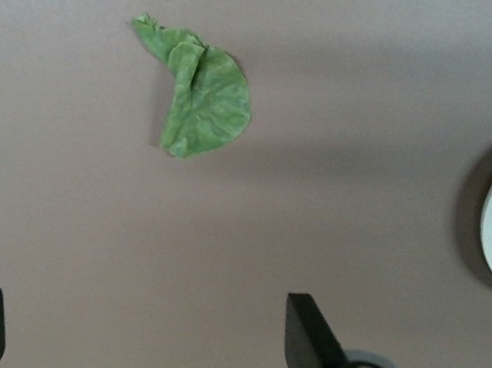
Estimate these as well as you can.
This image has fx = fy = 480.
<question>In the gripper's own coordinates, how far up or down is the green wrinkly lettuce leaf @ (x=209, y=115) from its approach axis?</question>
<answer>up by 5.6 cm</answer>
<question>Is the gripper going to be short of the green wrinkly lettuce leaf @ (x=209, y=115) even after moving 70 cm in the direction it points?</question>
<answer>no</answer>
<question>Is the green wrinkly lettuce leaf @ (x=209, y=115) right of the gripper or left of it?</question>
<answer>right</answer>
